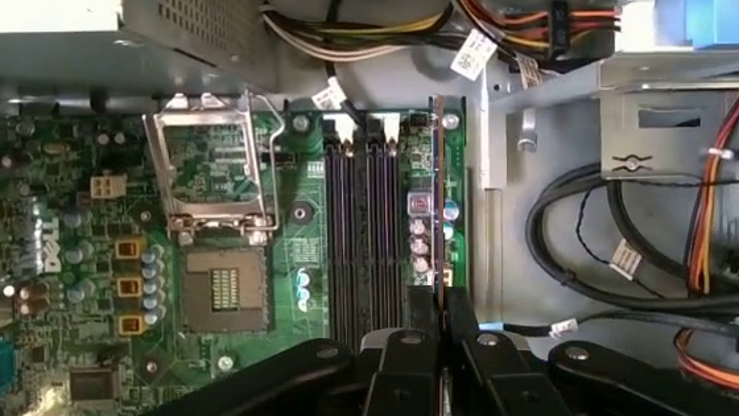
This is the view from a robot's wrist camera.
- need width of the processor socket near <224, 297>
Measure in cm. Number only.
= 4.1
